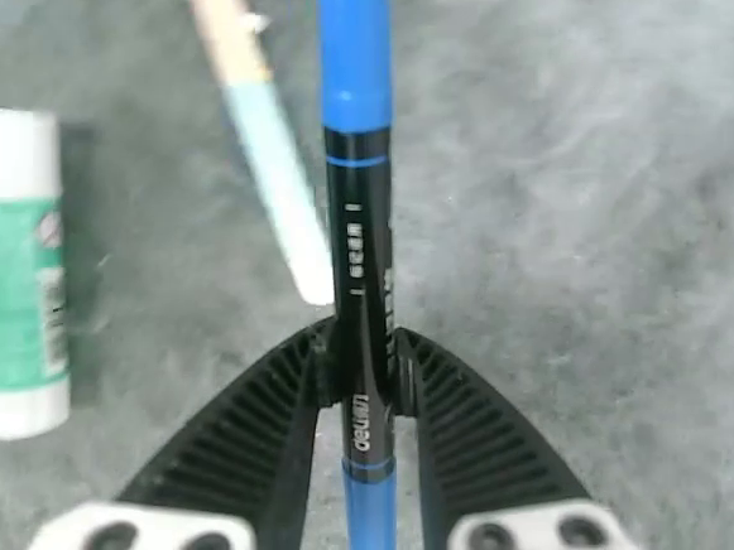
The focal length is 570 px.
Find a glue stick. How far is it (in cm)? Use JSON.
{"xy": [30, 355], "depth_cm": 14.3}
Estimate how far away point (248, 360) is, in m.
0.17
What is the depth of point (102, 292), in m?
0.16
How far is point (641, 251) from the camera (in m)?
0.18
